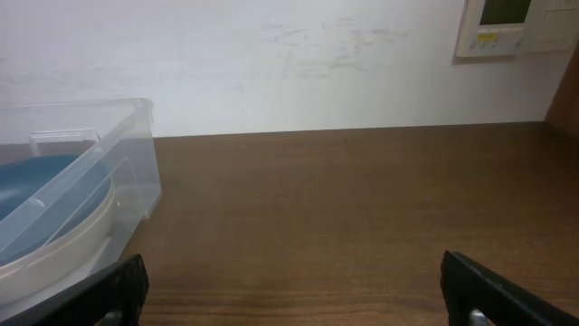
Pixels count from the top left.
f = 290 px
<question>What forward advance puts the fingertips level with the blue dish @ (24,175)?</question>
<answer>The remaining forward travel before the fingers are even with the blue dish is 0.261 metres.</answer>
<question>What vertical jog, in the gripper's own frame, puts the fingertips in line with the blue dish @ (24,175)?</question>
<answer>The TCP, moving up or down in the end effector's frame to center on the blue dish @ (24,175), needs to go 0.101 metres down.</answer>
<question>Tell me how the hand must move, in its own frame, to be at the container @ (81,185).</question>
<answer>In the end effector's own frame, reaching the container @ (81,185) takes a move of 0.175 metres to the left, 0.049 metres down and 0.143 metres forward.</answer>
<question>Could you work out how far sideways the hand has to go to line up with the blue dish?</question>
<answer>Measured sideways from the fingers, the position of the blue dish is 0.341 metres to the left.</answer>
